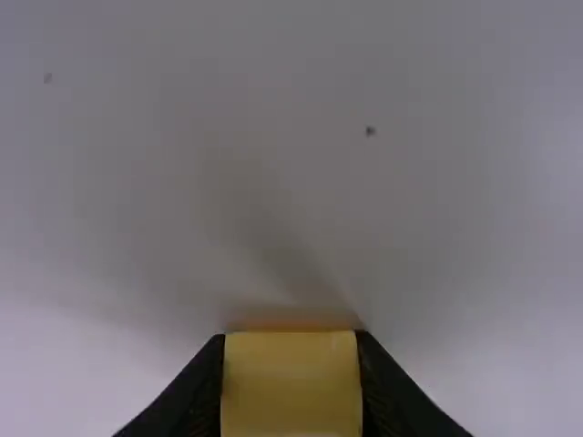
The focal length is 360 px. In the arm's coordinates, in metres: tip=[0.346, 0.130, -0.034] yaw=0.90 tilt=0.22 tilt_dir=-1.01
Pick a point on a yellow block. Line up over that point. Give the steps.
Yellow block: at (291, 387)
Going straight down, the gripper lands at: (295, 353)
Error right in the image ≈ 0.001 m
Error up in the image ≈ 0.006 m, ignoring height (the point only appears below the landing spot because of the viewpoint)
Image right, in the arm's axes = (cos(yaw), sin(yaw)) = (cos(0.90), sin(0.90)) = (0.622, 0.783)
Image up, in the arm's axes = (-sin(yaw), cos(yaw)) = (-0.783, 0.622)
Move = error right · image right + error up · image up = 0.001 · (0.622, 0.783) + 0.006 · (-0.783, 0.622) = (-0.004, 0.005) m
Target = tip + move = (0.346, 0.130) + (-0.004, 0.005) = (0.342, 0.135) m
Length of the move = √((-0.004)² + 0.005²) = 0.006 m
Lined up to begin with (within 0.02 m)? 0.006 < 0.02, so yes
